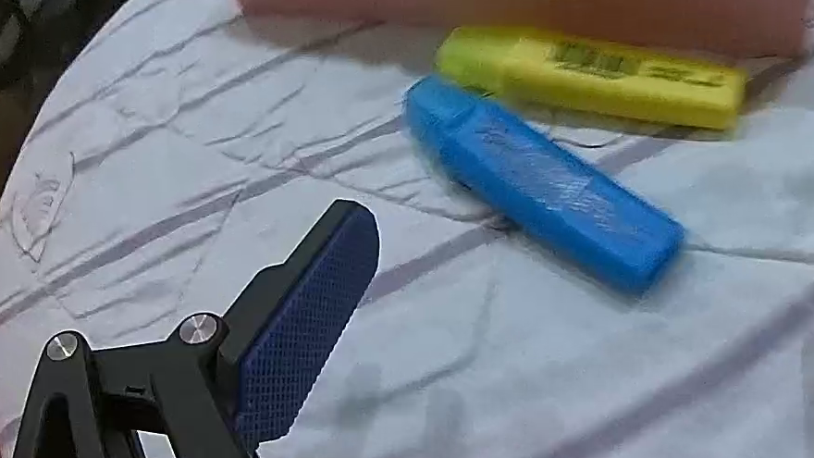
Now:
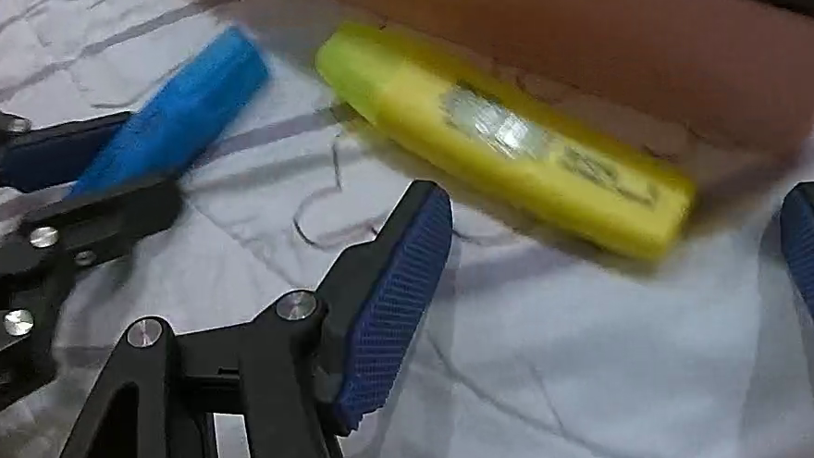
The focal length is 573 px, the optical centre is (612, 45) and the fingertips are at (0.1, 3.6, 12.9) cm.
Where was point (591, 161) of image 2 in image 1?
[672, 70]
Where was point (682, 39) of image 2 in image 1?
out of view
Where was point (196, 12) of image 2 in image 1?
[297, 56]
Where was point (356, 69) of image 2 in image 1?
[475, 56]
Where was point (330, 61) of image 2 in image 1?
[449, 57]
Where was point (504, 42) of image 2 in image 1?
[569, 24]
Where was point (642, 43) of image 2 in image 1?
out of view
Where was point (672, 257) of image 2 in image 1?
[740, 124]
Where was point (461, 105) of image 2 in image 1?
[570, 56]
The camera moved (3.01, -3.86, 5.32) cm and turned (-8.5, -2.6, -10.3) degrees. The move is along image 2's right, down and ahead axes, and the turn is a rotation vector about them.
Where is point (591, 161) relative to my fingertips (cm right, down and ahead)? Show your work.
Match in image 1: (672, 70)
Lens distortion: small
With the camera's turn undone = (672, 70) rotated by (8.5, 2.6, 10.3) degrees = (701, -2)
Shift in y = -2 − 161 = -163 px
Pixels from centre = -2 − 45 = -47 px
Depth = (focal length × move down − pixels from centre × move ahead) ÷ shift = (573 × (-3.86) − (-47) × 5.32) ÷ (-163) = (-2211.78 − (-250.04)) ÷ (-163) = -1961.74 ÷ (-163) = 12.0 cm
Right of the camera = (x − centre x) × depth ÷ focal length = (591 − 612) × 12.0 ÷ 573 = -0.4 cm
Down from the camera = (y − centre y) × depth ÷ focal length = (161 − 45) × 12.0 ÷ 573 = 2.4 cm
From the fingertips = (right, down, depth) − fingertips = (-0.4, 2.4, 12.0) − (0.1, 3.6, 12.9) = (-0.5, -1.2, -0.9) cm
Is that point where the fingertips would close? maybe
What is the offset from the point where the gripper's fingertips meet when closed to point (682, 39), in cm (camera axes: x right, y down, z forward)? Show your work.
Match in image 1: out of view, so can't triangulate
Depth by eye ≈ 11.5 cm
Right of the camera = (x − centre x) × depth ÷ focal length = (682 − 612) × 11.5 ÷ 573 = 1.4 cm
Down from the camera = (y − centre y) × depth ÷ focal length = (39 − 45) × 11.5 ÷ 573 = -0.1 cm
From the fingertips = (right, down, depth) − fingertips = (1.4, -0.1, 11.5) − (0.1, 3.6, 12.9) = (1.3, -3.7, -1.4) cm
Is that point where the fingertips would close? no
